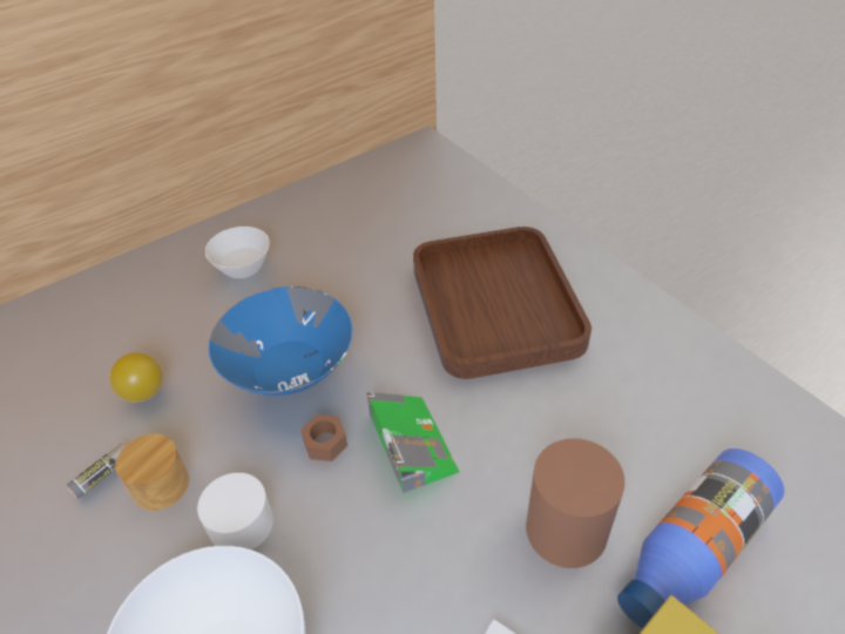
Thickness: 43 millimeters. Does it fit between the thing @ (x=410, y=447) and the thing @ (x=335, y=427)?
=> No.
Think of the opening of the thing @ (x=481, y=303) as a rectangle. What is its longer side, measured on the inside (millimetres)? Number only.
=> 155
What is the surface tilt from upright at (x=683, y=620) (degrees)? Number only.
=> 90
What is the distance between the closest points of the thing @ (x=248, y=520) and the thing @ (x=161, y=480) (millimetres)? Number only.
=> 31
